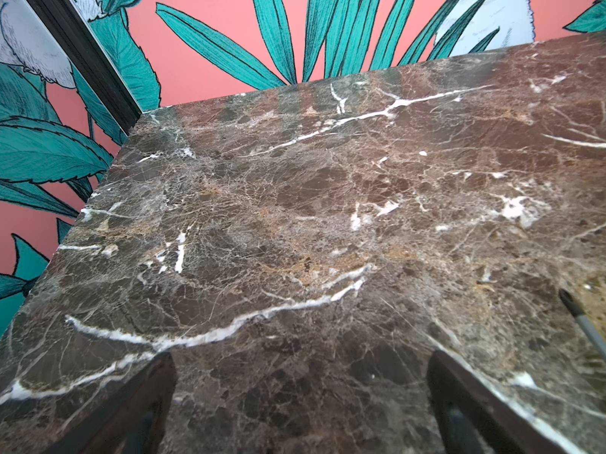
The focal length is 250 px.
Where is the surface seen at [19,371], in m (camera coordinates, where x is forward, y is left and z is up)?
(0.171, 0.190, -0.090)

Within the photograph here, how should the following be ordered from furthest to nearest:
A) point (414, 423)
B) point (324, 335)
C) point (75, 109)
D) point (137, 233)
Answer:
point (75, 109) > point (137, 233) > point (324, 335) > point (414, 423)

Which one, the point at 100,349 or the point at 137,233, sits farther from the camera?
the point at 137,233

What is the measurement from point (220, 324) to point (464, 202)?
0.196 metres

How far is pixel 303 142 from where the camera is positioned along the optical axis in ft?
0.880

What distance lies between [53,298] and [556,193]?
391mm

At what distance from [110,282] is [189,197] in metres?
0.091

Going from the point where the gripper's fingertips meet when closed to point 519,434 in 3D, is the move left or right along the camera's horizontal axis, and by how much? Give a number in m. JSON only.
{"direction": "right", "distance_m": 0.052}

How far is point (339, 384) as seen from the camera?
141 millimetres

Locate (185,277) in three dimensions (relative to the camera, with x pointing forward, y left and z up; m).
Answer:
(0.195, 0.090, -0.036)

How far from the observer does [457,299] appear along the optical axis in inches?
6.17

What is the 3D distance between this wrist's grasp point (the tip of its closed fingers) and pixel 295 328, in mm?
67

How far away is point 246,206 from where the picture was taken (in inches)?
8.95

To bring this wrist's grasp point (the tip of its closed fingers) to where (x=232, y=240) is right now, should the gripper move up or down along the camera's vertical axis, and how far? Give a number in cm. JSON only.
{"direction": "up", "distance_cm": 3.9}

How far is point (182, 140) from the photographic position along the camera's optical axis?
305mm

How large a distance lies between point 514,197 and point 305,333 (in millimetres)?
181

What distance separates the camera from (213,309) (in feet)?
0.578

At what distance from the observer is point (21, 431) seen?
0.493ft

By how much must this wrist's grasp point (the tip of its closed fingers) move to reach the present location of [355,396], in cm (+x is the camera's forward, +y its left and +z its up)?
(4.2, -2.9, -3.5)

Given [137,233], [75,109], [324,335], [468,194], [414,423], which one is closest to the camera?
[414,423]

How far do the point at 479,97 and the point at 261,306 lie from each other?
295 millimetres

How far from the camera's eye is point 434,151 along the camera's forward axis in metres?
0.232

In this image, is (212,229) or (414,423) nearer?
(414,423)

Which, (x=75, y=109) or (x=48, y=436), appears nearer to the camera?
(x=48, y=436)

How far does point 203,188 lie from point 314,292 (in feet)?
0.497

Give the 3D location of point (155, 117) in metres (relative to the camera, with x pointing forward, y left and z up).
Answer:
(0.347, 0.203, 0.142)

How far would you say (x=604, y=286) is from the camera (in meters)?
0.149
